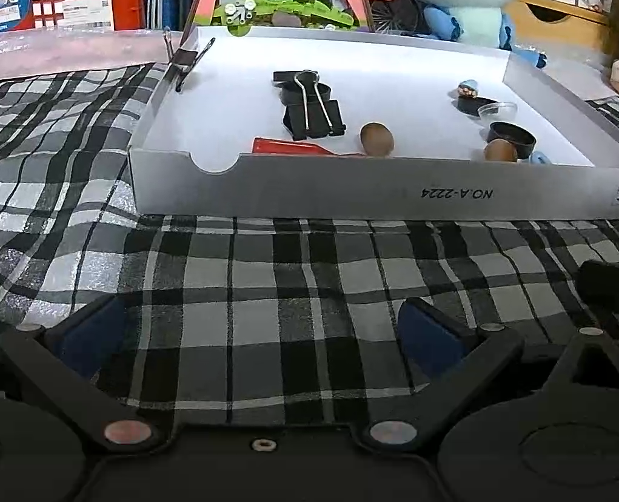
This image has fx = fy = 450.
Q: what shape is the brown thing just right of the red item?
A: roundish, like an egg
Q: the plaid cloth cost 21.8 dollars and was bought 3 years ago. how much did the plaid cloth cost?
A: the plaid cloth cost 21.8 dollars.
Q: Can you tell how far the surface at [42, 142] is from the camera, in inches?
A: 9
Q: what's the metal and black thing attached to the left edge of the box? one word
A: clip
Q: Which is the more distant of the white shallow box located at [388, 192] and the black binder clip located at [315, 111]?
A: black binder clip
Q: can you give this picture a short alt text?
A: a shallow white box holding a few small items sits on a black and grey plaid cloth in front of a gripper.
